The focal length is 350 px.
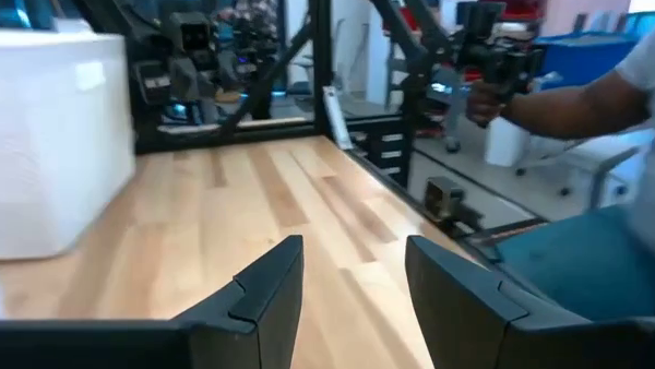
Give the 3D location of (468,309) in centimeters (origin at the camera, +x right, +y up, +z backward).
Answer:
(2.8, -2.5, -7.0)

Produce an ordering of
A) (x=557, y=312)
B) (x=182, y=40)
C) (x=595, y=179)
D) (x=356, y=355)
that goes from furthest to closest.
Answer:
(x=595, y=179)
(x=182, y=40)
(x=356, y=355)
(x=557, y=312)

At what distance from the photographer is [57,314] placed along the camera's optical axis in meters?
0.30

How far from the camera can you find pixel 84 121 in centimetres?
43.7

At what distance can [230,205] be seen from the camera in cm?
47.2

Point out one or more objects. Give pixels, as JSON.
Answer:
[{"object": "person", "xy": [593, 112]}]

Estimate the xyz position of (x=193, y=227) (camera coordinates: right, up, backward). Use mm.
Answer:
(-162, -52, -424)

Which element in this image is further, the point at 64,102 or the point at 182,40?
the point at 182,40

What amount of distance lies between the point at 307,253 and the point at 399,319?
0.395ft

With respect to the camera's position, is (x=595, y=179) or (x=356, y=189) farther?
(x=595, y=179)

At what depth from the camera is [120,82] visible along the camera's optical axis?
0.53 metres

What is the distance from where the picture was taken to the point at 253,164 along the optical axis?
0.62 meters

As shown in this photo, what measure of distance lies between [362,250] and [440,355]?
0.982ft

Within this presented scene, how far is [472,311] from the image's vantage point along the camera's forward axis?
0.225 feet

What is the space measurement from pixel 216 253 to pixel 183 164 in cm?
30.2

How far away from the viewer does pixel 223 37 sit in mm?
553

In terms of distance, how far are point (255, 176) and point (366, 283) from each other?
29.4 centimetres

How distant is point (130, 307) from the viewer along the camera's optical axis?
0.31m
